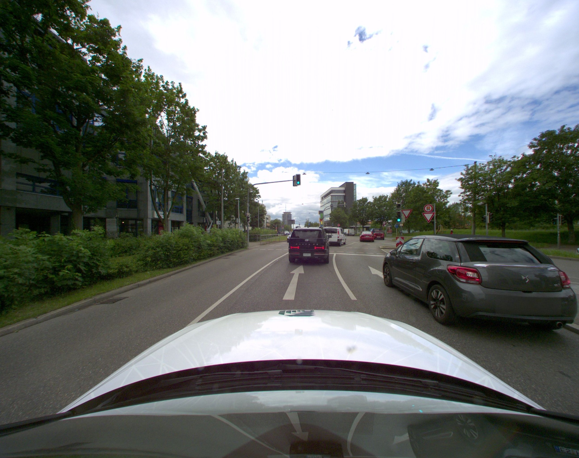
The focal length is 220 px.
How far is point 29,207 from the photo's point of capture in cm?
1264

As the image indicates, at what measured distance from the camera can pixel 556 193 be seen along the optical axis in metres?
22.7

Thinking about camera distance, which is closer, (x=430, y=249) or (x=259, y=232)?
(x=430, y=249)

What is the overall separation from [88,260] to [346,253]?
500 inches

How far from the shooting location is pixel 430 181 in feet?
121

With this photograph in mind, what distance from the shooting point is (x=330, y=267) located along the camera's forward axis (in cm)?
900

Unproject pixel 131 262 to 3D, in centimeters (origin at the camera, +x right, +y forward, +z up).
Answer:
(-552, 737, -118)

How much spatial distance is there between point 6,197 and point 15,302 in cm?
1253

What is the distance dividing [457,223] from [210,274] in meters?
91.3

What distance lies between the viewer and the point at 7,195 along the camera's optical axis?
38.3ft

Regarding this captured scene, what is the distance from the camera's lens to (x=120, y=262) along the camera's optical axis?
7256 millimetres

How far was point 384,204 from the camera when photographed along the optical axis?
48273mm

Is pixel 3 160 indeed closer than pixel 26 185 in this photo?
Yes

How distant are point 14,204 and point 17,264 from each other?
12.7 m

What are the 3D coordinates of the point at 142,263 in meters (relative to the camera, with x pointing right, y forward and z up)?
(-5.61, 8.04, -1.30)

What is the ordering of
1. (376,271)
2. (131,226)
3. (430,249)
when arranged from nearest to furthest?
(430,249), (376,271), (131,226)

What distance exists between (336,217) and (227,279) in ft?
224

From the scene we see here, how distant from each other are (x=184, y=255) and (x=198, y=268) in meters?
0.81

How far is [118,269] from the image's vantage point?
697cm

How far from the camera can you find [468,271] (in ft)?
10.1

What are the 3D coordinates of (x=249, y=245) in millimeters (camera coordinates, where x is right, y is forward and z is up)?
(-4191, 20427, -1682)

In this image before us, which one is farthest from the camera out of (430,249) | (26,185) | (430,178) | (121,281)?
(430,178)

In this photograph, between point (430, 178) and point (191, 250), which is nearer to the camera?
point (191, 250)
